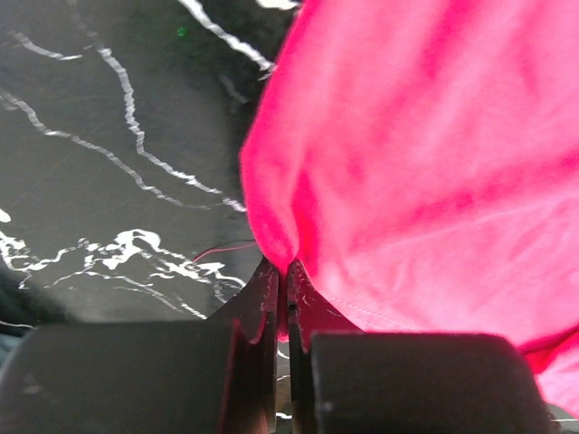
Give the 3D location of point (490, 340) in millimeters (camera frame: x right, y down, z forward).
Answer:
(19, 12, 33)

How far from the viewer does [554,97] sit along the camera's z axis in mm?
105

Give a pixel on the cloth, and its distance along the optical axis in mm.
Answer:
[434, 163], 119 mm

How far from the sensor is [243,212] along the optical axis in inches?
5.29

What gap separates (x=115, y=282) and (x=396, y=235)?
0.410 ft

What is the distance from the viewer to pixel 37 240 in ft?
0.467

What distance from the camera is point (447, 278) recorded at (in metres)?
0.155

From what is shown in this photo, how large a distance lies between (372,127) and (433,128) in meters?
0.020

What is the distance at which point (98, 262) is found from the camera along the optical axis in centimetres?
15.1

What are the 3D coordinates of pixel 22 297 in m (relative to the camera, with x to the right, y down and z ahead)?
(-0.127, 0.036, 0.165)

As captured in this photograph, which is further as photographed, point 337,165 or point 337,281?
point 337,281

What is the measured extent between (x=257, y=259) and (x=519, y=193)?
10.3 cm

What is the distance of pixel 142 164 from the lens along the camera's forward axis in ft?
0.396

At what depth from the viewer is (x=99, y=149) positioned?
0.117 meters

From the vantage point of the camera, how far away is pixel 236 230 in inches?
5.51

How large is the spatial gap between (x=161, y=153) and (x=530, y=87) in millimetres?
117

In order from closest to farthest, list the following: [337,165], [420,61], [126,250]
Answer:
[420,61], [337,165], [126,250]

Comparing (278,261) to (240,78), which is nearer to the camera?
(240,78)
